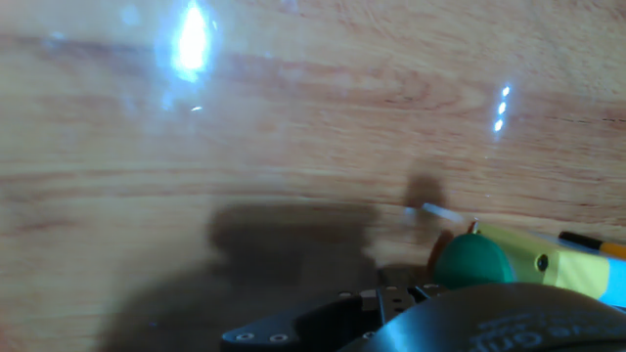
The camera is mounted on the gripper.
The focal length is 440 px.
point (337, 96) depth estimate = 10.1 in
point (464, 134) depth estimate = 10.9 in
point (261, 306) depth estimate = 10.2 in
point (12, 55) depth estimate = 8.6 in
point (64, 242) depth estimate = 9.1 in
point (130, 294) depth estimate = 9.5 in
